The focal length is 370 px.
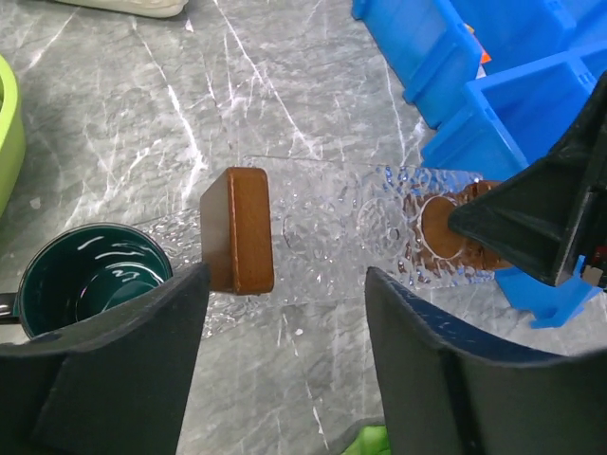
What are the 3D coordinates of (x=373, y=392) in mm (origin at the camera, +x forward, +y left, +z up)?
(338, -65, -149)

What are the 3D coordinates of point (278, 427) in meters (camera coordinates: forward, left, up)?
(0.311, 0.020, -0.167)

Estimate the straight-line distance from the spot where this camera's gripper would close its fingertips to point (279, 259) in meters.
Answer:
0.045

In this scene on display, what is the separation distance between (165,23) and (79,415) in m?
0.451

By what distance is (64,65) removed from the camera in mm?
367

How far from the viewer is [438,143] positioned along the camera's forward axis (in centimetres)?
39.6

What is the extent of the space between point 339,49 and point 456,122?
0.619ft

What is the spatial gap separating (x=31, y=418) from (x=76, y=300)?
0.266 meters

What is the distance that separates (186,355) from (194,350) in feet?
0.034

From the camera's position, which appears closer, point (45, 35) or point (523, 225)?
point (523, 225)

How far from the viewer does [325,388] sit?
12.99 inches

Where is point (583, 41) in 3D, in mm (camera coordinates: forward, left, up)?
(519, -397, 266)

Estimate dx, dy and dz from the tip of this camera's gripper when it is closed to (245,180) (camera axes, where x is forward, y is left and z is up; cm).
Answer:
(1.7, 2.0, 4.0)

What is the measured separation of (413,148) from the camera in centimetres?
44.1

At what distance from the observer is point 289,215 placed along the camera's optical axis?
0.200 metres

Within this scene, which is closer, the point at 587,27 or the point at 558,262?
the point at 558,262

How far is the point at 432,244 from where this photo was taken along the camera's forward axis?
0.238 m

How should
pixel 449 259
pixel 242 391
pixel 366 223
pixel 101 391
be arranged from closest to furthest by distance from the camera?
pixel 101 391 → pixel 366 223 → pixel 449 259 → pixel 242 391

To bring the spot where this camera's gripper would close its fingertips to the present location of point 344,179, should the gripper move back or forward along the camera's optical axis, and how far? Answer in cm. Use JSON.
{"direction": "forward", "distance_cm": 6.8}

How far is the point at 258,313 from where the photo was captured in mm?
336

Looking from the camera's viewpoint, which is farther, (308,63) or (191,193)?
(308,63)

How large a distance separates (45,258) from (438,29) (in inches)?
16.06

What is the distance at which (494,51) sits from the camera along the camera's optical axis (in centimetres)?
48.0

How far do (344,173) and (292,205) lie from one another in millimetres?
39

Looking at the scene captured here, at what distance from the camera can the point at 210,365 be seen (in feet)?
1.028

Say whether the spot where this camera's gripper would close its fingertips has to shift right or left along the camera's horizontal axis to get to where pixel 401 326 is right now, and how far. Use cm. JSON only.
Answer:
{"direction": "right", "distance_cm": 3.1}

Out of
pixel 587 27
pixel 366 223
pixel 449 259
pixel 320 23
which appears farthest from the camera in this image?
pixel 587 27
